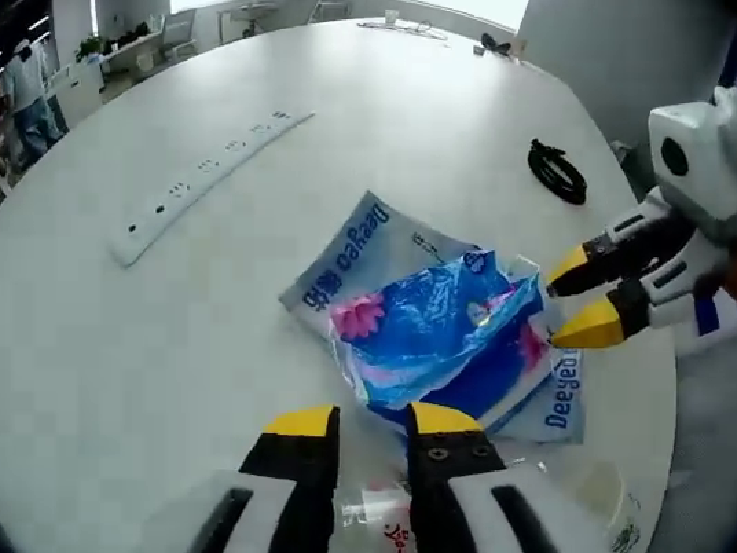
From the camera's point of view, which is nearer: the point at (157, 284) or the point at (250, 172)? Reply in plain English. Answer: Going with the point at (157, 284).
Which is further into the scene, the point at (371, 300) or the point at (391, 163)? Reply in plain English. Answer: the point at (391, 163)
quick check: the point at (285, 312) or the point at (209, 201) closer to cam? Reply in plain English. Answer: Going with the point at (285, 312).
depth of the point at (164, 158)
Measure in cm. Reply in plain English. Answer: The point at (164, 158) sits about 26.2 cm away.
